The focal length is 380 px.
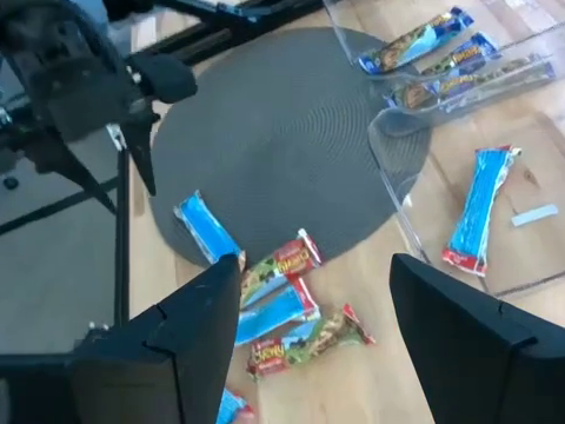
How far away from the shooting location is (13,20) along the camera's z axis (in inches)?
10.09

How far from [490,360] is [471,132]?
390mm

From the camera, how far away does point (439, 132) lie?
1.350ft

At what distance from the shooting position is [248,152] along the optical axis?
1.585ft

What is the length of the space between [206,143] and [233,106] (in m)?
0.07

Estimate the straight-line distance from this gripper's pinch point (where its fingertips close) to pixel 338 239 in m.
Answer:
0.29

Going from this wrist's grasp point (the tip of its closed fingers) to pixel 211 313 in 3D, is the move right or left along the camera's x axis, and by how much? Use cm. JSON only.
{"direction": "left", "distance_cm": 2.6}

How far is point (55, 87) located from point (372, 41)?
39.5 centimetres

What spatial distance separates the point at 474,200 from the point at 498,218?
0.04 metres

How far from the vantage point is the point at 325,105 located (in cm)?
47.7

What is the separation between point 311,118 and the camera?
475mm

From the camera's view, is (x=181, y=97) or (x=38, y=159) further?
(x=181, y=97)

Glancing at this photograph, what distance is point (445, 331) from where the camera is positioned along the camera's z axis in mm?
76

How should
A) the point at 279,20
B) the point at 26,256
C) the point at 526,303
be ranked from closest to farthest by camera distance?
the point at 526,303 < the point at 279,20 < the point at 26,256

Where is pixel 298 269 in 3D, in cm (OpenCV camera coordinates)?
(1.6, 5.6, 37.6)

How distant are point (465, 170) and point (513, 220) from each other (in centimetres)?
6.8

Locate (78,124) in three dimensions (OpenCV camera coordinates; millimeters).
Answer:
(-134, -58, 252)

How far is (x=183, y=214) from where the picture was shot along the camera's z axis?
457 mm

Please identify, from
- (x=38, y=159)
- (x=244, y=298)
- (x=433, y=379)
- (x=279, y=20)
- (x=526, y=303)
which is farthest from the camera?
(x=279, y=20)

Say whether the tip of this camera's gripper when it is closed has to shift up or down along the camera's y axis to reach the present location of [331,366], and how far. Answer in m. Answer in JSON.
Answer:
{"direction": "down", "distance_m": 0.121}

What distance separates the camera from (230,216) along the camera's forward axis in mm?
448

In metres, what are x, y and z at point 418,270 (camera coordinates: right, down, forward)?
(0.033, 0.014, 0.092)

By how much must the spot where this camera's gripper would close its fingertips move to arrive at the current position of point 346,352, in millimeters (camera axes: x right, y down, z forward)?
(46, 109, 236)

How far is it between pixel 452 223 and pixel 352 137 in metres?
0.15

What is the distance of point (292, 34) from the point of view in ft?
1.84

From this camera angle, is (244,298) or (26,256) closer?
(244,298)

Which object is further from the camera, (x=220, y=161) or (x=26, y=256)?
(x=26, y=256)
